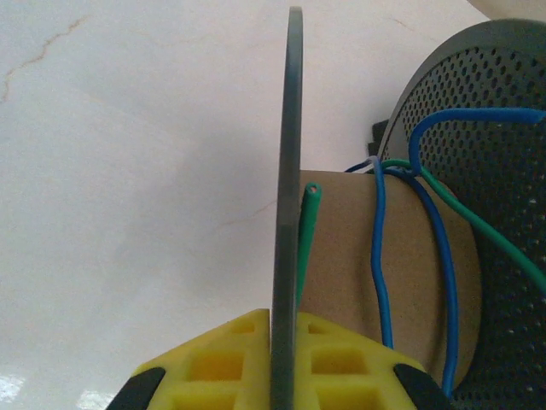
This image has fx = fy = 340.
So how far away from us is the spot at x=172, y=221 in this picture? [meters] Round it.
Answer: 0.28 m
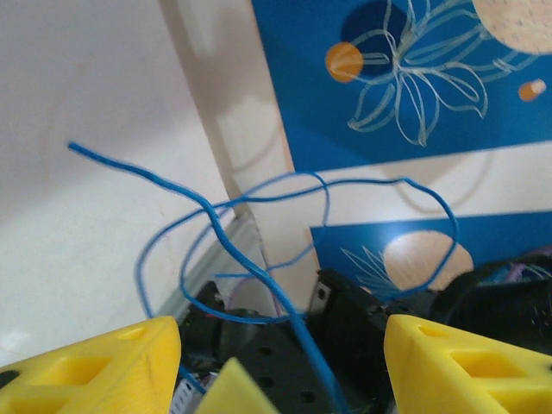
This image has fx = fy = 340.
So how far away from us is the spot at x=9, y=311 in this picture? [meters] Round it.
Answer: 0.32 m
